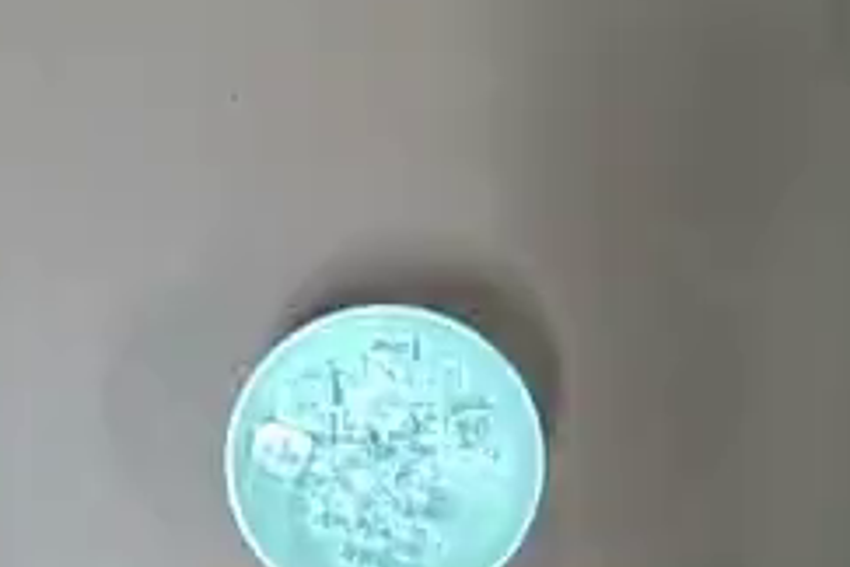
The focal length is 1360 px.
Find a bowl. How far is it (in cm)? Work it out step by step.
Location: (494, 544)
Edge pixels: (225, 462), (547, 462)
Size in the image = 547 − 225 = 322 px
Actual size ≈ 13.8 cm
Distance = focal length × actual size ÷ size in the image = 1360 × 13.8 ÷ 322 = 58.3 cm
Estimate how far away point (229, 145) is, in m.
0.610
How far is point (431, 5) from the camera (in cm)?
59.8
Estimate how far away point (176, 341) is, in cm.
62.4
